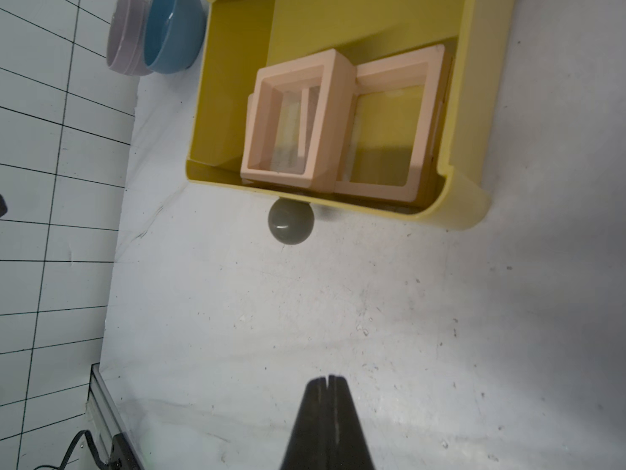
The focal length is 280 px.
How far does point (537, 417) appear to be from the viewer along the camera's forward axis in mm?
112

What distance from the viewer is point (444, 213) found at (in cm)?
9.8

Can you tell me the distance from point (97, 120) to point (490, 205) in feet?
2.163

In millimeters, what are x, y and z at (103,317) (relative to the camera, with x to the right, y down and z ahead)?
(-410, 150, 583)

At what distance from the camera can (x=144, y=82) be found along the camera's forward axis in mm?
532

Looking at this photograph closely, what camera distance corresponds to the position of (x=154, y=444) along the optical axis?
359 mm

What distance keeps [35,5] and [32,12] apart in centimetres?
1.2

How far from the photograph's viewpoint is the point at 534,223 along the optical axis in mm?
117

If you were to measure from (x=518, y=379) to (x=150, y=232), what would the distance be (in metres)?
0.459

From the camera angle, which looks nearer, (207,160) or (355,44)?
(355,44)

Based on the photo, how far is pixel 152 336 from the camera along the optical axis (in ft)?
1.293

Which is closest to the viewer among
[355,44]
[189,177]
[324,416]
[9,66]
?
[324,416]

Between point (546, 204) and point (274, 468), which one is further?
point (274, 468)

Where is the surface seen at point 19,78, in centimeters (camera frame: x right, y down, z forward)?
(-46.2, -23.1, 47.0)

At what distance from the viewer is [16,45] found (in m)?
0.465

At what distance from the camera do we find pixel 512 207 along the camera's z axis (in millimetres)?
123

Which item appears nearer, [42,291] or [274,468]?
[274,468]

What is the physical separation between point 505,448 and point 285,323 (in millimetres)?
145

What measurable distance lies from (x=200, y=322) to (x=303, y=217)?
20.6 centimetres

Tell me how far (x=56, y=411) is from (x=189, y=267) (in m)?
0.468

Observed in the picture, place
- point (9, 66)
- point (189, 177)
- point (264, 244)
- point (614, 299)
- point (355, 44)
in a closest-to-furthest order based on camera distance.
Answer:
1. point (614, 299)
2. point (355, 44)
3. point (189, 177)
4. point (264, 244)
5. point (9, 66)

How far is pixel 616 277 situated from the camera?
99 mm

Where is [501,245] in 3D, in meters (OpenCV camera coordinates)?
(0.086, 0.004, 0.125)
